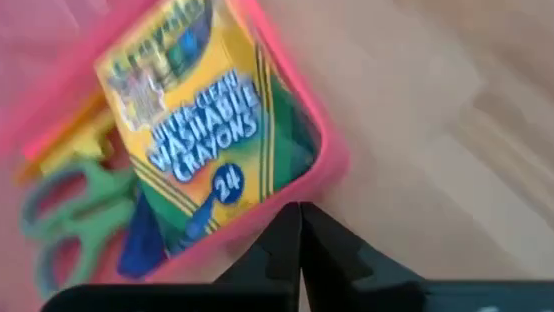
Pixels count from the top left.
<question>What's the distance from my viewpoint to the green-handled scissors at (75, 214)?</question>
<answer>18.4 cm</answer>
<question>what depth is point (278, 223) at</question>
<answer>8.5 cm</answer>
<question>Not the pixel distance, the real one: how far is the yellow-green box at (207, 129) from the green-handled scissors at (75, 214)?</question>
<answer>11.1 cm</answer>
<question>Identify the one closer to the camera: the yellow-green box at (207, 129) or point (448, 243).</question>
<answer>point (448, 243)</answer>
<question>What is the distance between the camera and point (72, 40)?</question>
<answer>22.0 cm</answer>
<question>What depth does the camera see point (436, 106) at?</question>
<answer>12.1 cm</answer>
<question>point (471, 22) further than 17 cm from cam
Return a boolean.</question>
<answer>false</answer>
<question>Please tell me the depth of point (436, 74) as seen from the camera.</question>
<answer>12.3 cm</answer>
